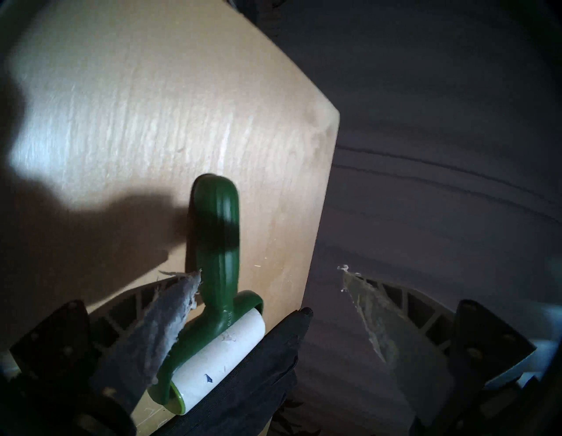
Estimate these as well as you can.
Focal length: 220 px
The range from the camera to the lint roller @ (213,350) is 146 mm.
Judging by eye, the spot at pixel (411,205) is 898 mm from the camera.
Comparing how far the spot at pixel (94,299) and the spot at pixel (289,421) are from the camera, the farther is the spot at pixel (289,421).
The camera's distance to the spot at pixel (385,162) is greater than its distance to the spot at pixel (157,161) by 797 mm.
The spot at pixel (217,418) lies at roughly 243 mm from the camera.
From the lens, the spot at pixel (98,223) is about 92 mm away.
